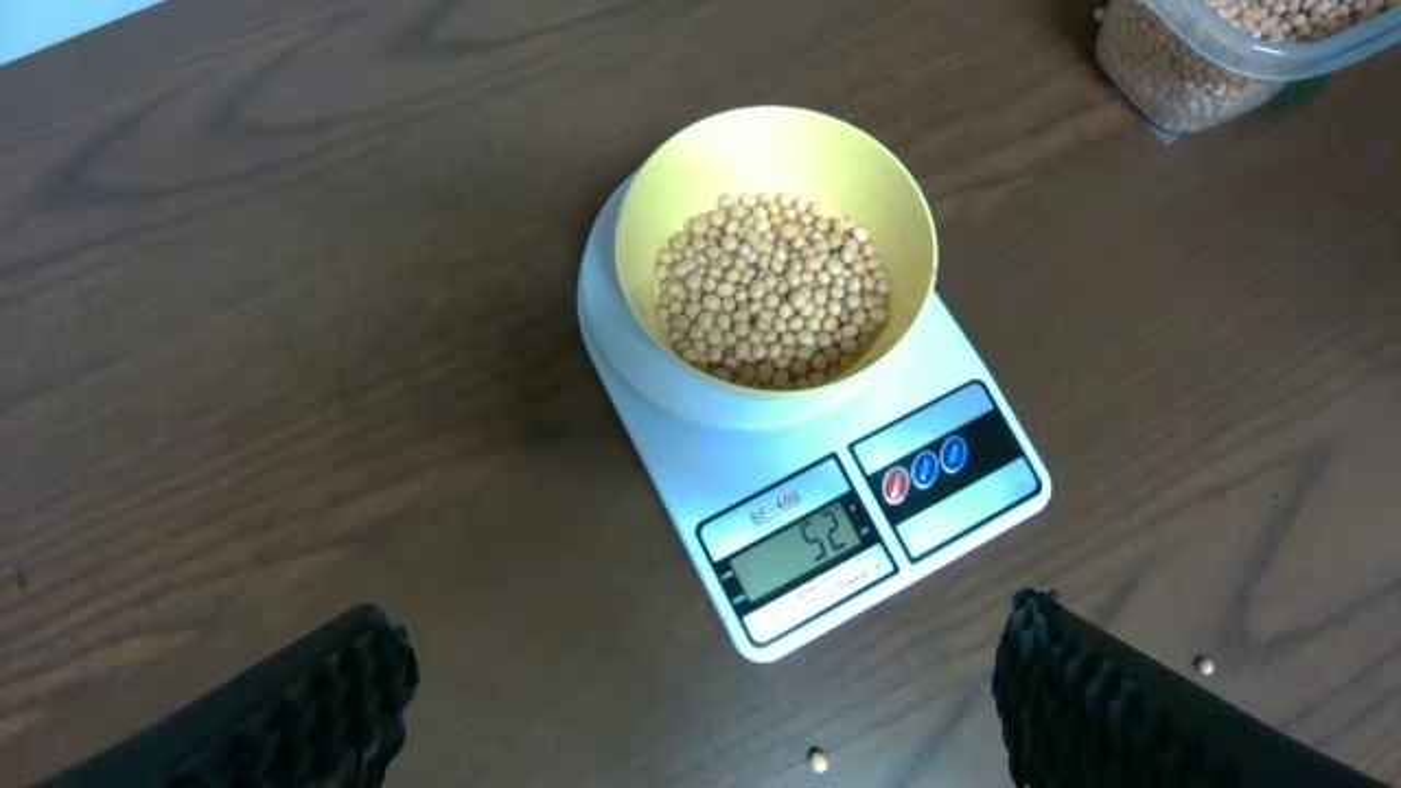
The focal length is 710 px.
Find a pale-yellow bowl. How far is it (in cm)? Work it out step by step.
Pixel: (760, 149)
Edge pixels: (616, 252), (935, 252)
Span in the image = 935 − 616 = 319 px
True span ≈ 11.9 cm
Distance = focal length × true span / span in the image = 710 × 11.9 / 319 = 26.5 cm
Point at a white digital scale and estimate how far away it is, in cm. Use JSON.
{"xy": [835, 493], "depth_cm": 29.6}
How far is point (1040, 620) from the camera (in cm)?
9.0
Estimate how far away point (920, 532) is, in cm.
29.5
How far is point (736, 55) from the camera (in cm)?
39.3
